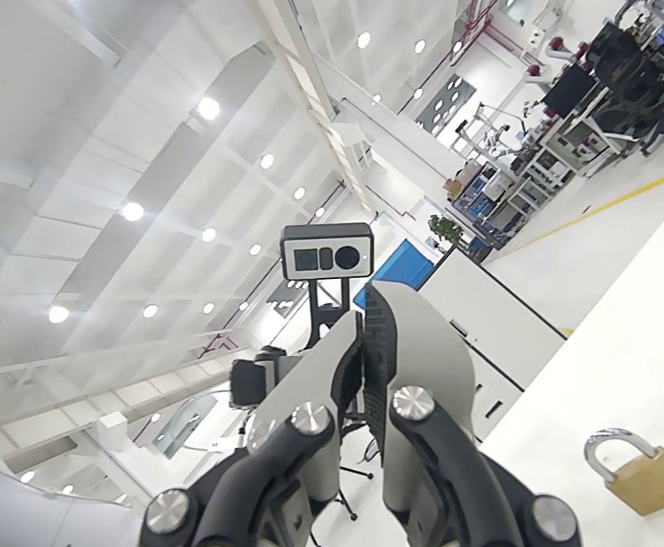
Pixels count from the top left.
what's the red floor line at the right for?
It's yellow; purpose isn't clear.
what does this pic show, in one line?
A tilted wrist-camera view of a gripper in a bright workshop or lab, with workbenches in the background and a padlock off to the side.
Estimate depth: the point at (620, 85).
around 3.69 m
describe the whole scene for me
A gripper with pale fingers and dark linkages points into a big, bright white hall, and the view is tilted. A padlock lies on a white surface at the lower right, and a camera-like device on a stand is just beyond the fingertips. Farther back are cluttered workbenches, a plant, a white cabinet and rows of round ceiling lights.
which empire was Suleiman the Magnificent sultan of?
He ruled the Ottoman Empire.
What is the depth value of the point at (614, 81)?
around 3.73 m
Would the point at (272, 210) be farther from the viewpoint than the padlock @ (644, 476)? (Y/N)
Y
